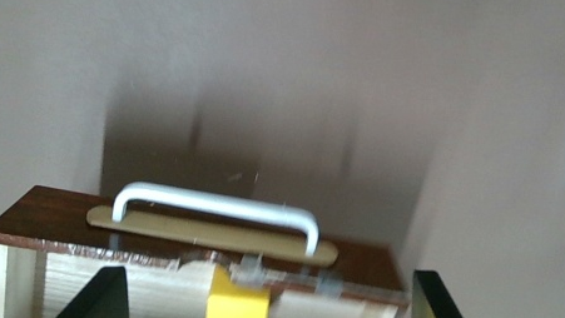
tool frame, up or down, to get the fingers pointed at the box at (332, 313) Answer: down
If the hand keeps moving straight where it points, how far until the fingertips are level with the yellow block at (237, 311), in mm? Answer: 221 mm
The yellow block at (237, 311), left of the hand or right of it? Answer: left
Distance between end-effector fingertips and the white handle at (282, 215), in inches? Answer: 9.0 in
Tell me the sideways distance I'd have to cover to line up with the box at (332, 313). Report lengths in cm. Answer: right by 3.8 cm
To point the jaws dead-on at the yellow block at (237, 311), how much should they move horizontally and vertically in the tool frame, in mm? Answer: left by 44 mm and down by 136 mm
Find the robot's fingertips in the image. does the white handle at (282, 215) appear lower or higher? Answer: higher
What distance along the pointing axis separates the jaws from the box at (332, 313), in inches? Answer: 10.9 in
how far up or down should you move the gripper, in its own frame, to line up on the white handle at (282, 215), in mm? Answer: down by 55 mm
